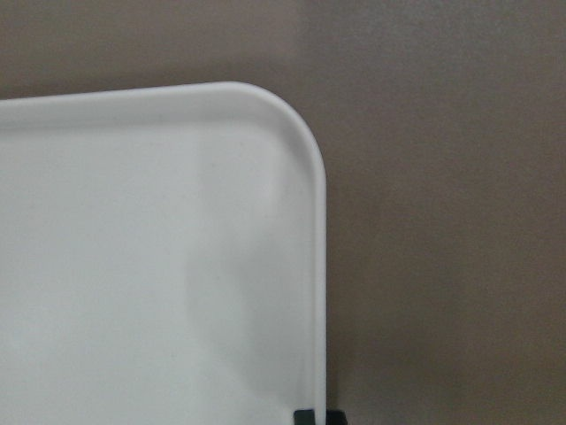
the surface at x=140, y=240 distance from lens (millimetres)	170
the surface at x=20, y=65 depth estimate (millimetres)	191
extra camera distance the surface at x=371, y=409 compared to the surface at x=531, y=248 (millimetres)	23
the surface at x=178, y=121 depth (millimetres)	163
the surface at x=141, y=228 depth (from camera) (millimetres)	170
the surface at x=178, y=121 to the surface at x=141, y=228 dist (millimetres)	47
